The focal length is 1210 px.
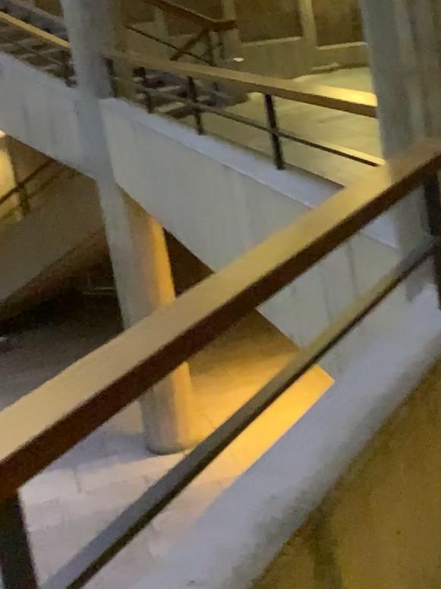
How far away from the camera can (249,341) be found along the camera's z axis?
7.69 ft

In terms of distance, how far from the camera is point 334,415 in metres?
2.63

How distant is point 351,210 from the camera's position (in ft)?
8.34

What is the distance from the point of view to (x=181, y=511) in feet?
7.51

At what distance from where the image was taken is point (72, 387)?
1.73 m

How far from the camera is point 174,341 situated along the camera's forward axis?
1.95 metres
